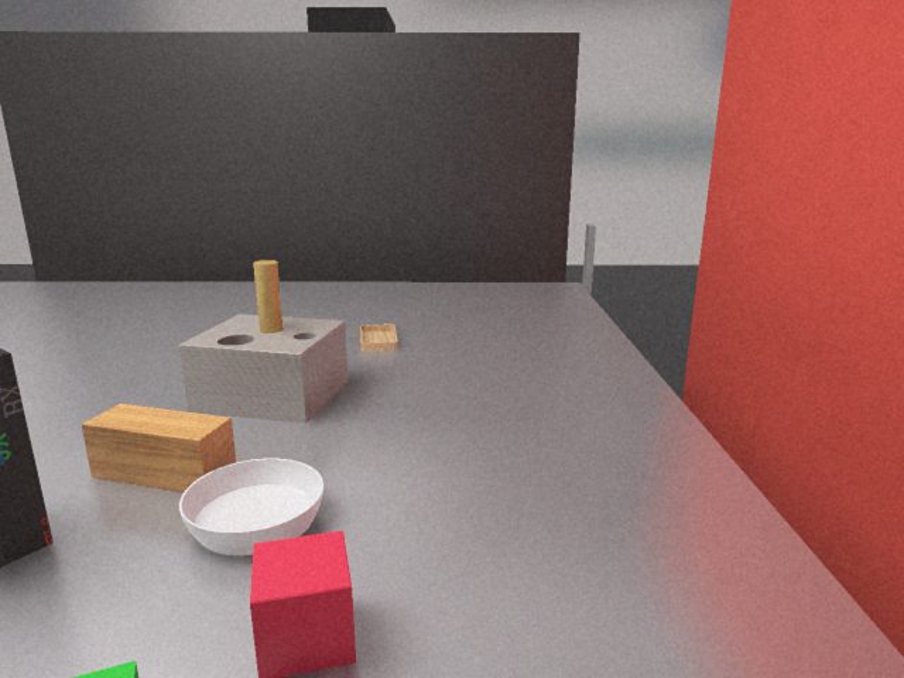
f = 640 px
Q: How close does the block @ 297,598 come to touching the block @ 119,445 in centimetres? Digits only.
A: 13.4
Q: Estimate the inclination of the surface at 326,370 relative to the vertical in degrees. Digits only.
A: 0
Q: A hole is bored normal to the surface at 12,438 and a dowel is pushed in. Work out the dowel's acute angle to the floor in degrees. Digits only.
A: 0
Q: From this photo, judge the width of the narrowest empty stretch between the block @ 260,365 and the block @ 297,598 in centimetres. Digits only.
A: 23.1
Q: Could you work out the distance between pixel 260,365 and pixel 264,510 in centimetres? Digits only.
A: 16.0
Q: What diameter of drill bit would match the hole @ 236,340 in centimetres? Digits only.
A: 3.2
